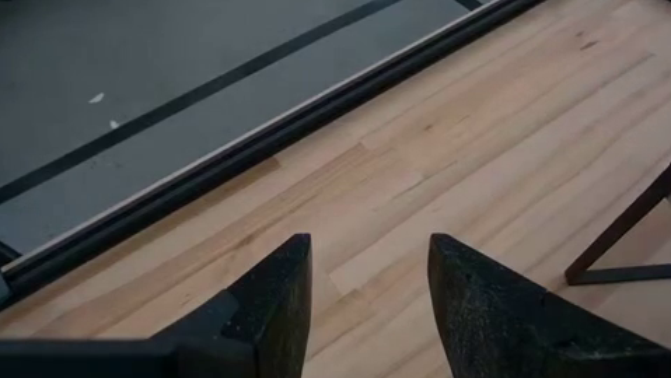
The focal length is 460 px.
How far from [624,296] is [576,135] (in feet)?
0.530

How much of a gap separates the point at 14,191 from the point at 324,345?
1.642 meters

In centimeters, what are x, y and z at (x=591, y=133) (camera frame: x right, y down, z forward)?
(24.9, -5.4, 43.6)

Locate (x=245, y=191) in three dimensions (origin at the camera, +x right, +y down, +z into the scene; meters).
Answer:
(-0.084, 0.002, 0.428)

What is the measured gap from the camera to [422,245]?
38.5 cm

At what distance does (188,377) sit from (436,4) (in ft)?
7.191

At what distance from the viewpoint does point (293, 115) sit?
456mm

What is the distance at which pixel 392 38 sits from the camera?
1892 mm

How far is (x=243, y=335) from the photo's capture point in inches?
2.42

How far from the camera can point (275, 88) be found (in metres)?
1.756

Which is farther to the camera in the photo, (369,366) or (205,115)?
(205,115)

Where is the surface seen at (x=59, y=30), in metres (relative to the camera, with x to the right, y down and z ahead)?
(-1.263, -0.728, 2.047)

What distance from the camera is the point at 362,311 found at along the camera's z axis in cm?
35.8

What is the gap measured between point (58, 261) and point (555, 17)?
586mm

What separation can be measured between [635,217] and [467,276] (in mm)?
234

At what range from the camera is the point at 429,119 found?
46.0cm

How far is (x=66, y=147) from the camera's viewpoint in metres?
1.653

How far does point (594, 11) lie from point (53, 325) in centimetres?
65.4

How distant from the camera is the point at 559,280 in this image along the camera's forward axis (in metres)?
0.359

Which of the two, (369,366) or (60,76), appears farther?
(60,76)

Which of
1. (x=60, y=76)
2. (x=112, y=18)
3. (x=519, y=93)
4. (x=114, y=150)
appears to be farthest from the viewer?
(x=112, y=18)

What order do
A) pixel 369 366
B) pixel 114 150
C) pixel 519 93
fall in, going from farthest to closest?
pixel 114 150 > pixel 519 93 > pixel 369 366

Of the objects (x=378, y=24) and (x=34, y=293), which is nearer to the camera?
(x=34, y=293)
